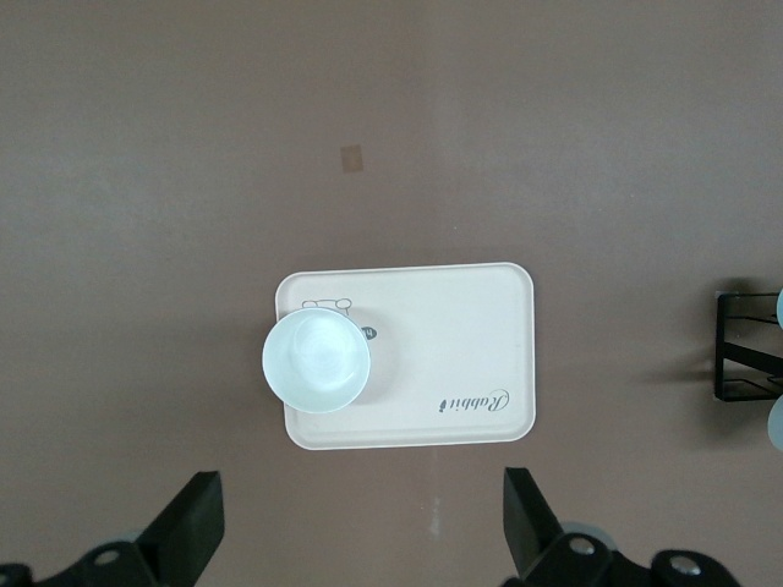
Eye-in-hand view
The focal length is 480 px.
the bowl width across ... 0.12 m
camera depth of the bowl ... 0.56 m
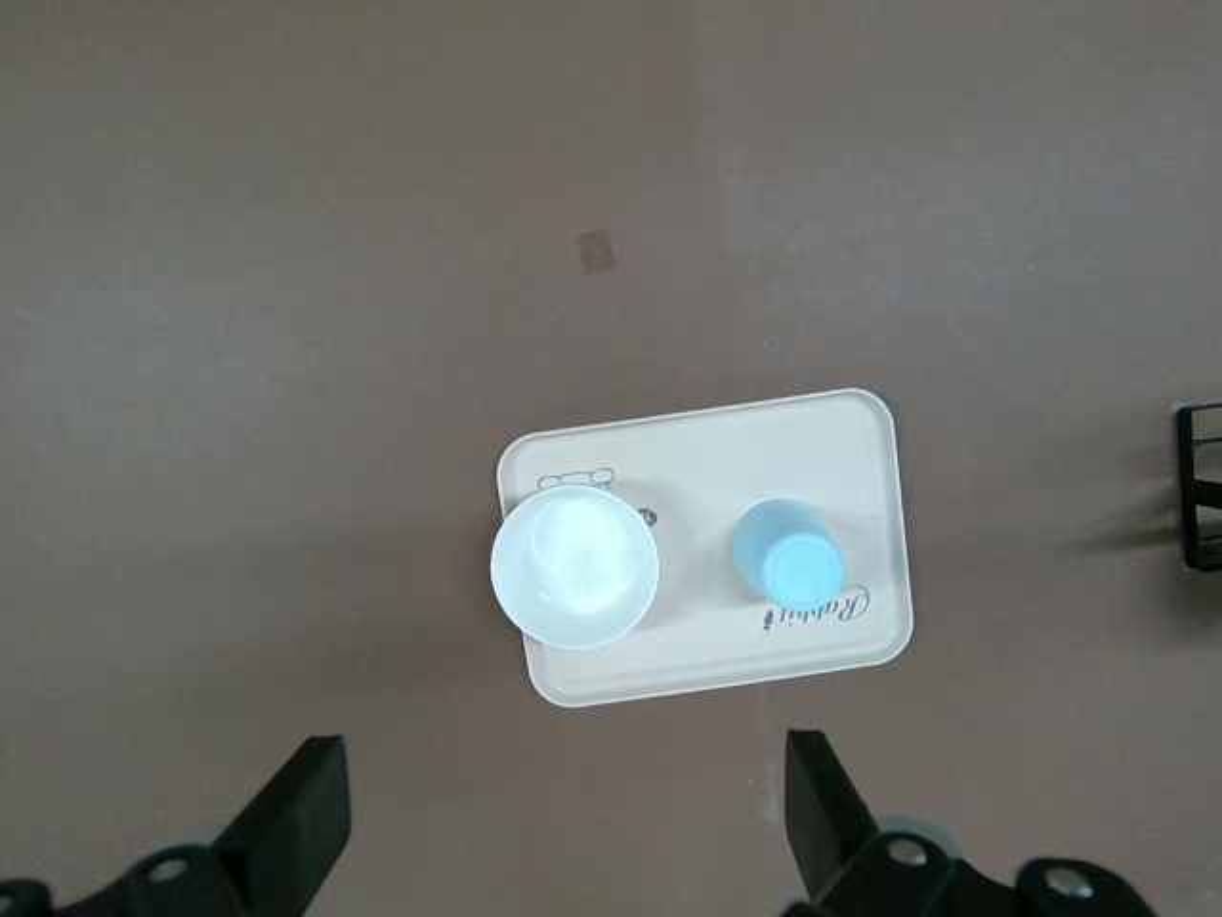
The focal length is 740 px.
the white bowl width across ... 0.12 m
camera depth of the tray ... 0.57 m
